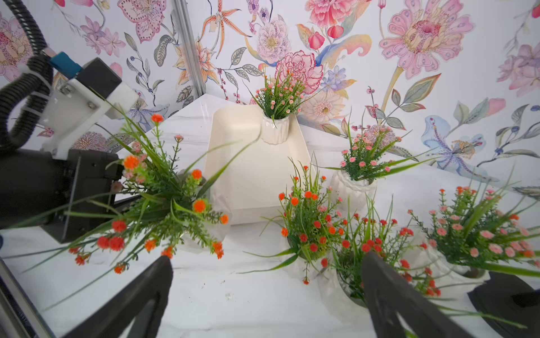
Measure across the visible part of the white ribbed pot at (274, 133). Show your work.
Actual size ≈ 8.3 cm
Edge pixels: (261, 129), (288, 130)
Size in pixels = √((288 - 261)² + (130 - 129)²) = 27 px
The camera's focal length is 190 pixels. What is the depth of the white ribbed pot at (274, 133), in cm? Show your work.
Depth = focal length × actual size / size in pixels = 190 × 8.3 / 27 = 58.4 cm
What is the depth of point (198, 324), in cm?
31.3
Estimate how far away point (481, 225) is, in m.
0.271
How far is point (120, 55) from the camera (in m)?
0.554
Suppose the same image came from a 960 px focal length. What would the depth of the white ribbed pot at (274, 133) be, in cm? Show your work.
Depth = focal length × actual size / size in pixels = 960 × 8.3 / 27 = 295.1 cm
